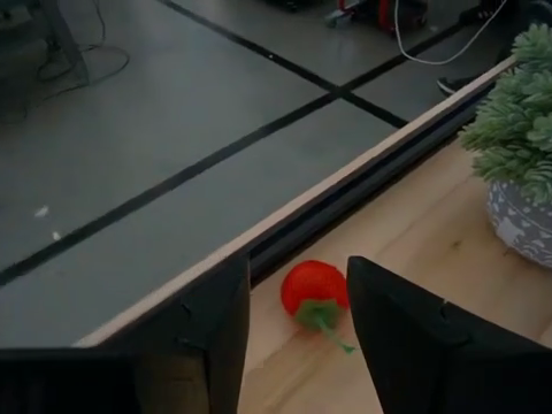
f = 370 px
Please tell me the depth of point (74, 106) as seen from the camera. Answer in cm. A rough figure will do. Digits only. -> 200
Please tell me the depth of point (234, 84) as seen from the camera. Answer in cm. A rough figure will do. Digits only. -> 208
Please tell me the depth of point (343, 18) as seen from the camera. Answer in cm. A rough figure will do. Digits only. -> 252
